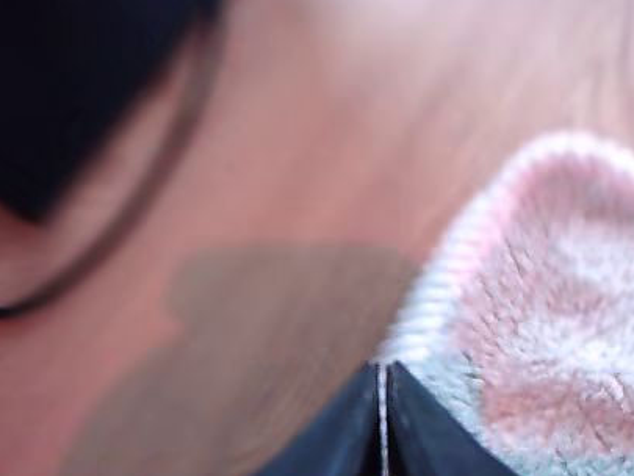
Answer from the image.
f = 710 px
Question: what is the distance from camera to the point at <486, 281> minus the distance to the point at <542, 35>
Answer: About -45mm.

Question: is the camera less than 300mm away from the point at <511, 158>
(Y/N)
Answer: Y.

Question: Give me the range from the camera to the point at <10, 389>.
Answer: About 260mm.

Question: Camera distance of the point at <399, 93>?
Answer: About 267mm.

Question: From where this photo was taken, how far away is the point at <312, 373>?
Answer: About 236mm.

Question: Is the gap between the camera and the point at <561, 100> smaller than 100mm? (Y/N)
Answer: N.

